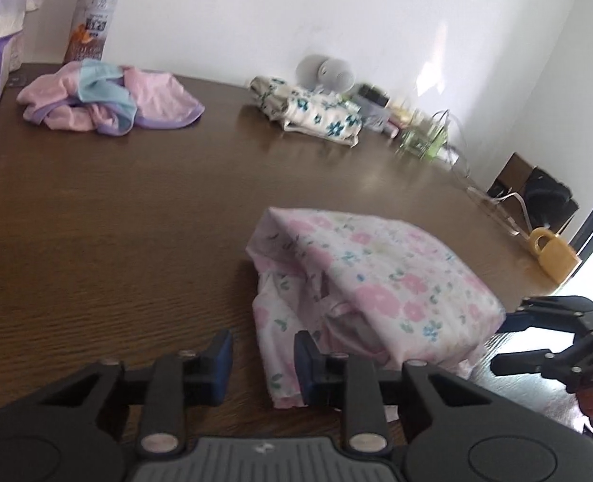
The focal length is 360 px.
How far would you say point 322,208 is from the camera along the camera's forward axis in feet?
1.217

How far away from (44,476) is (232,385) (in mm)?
131

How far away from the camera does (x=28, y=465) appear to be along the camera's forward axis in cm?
4.0

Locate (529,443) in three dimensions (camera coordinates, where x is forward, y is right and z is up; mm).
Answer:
(53, 50, -41)

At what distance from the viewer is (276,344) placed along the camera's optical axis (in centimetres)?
16.9

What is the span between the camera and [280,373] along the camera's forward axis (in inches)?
6.49

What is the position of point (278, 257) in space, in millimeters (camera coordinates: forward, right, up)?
(205, -10, -9)

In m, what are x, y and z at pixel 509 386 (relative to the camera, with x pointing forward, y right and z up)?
(0.272, 0.205, -0.133)

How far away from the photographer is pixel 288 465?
0.053 m

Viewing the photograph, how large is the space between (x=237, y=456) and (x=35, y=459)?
39mm

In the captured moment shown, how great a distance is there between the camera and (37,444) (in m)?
0.046

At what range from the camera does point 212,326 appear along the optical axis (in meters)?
0.191

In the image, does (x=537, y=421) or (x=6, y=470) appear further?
(x=537, y=421)

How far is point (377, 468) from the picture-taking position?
0.172ft

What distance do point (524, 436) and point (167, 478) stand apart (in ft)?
0.232

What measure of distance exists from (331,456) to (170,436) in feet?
0.103

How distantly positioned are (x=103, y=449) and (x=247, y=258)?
20.3 cm

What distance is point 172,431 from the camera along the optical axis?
0.060 meters

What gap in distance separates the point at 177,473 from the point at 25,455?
0.101 feet
